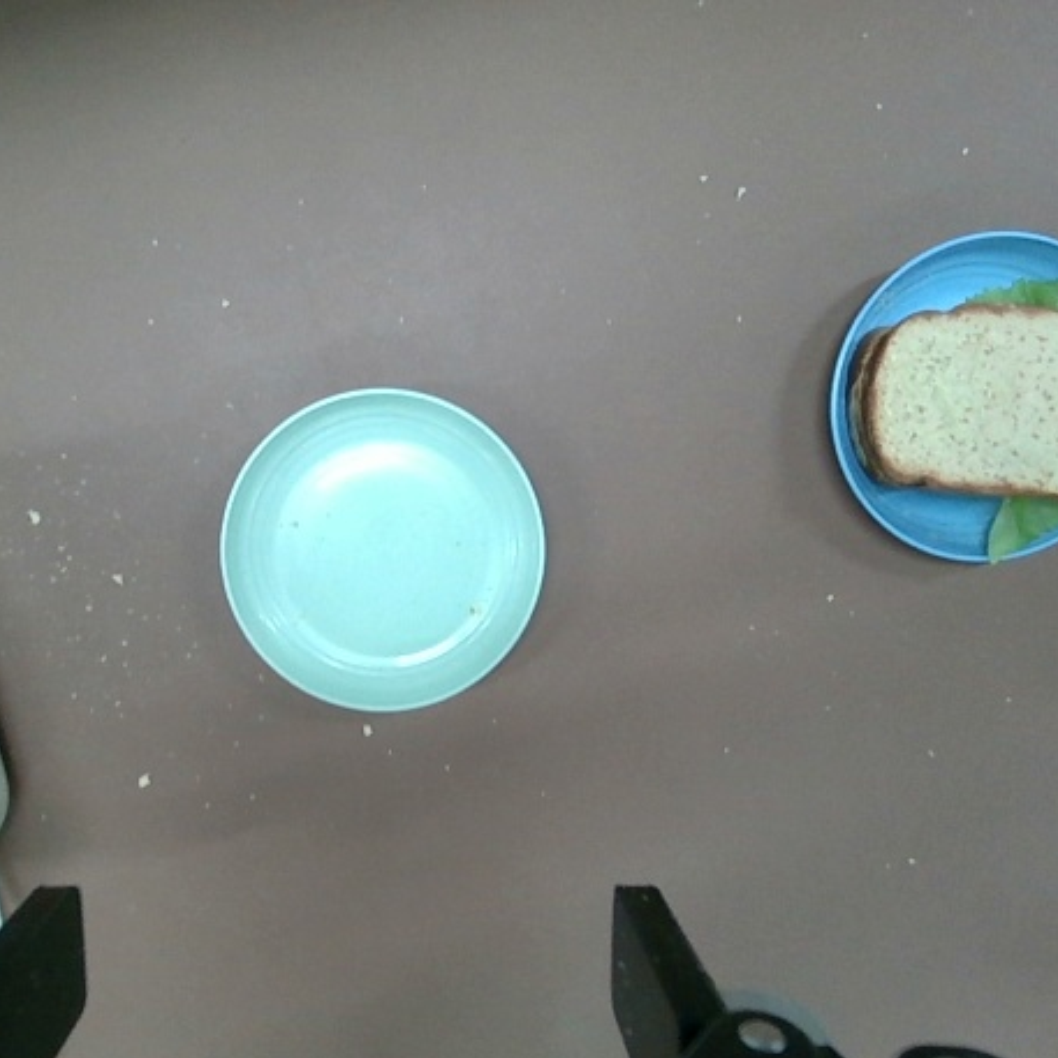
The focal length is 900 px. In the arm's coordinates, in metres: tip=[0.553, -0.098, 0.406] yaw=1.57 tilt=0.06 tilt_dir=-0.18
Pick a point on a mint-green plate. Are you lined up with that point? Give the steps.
Mint-green plate: pixel (383, 533)
Where the gripper would land: (398, 569)
Error right in the picture ≈ -0.009 m
Error up in the picture ≈ 0.023 m
Picture right, in the arm's axes = (cos(yaw), sin(yaw)) = (cos(1.57), sin(1.57)) = (0.001, 1.000)
Picture up, in the arm's axes = (-sin(yaw), cos(yaw)) = (-1.000, 0.001)
Move = error right × picture right + error up × picture up = -0.009 × (0.001, 1.000) + 0.023 × (-1.000, 0.001) = (-0.023, -0.009) m
Goal = tip + move = (0.553, -0.098) + (-0.023, -0.009) = (0.530, -0.107) m
Length of the move = √((-0.023)² + (-0.009)²) = 0.025 m
Lined up (within 0.02 m)? 0.025 ≥ 0.02, so no
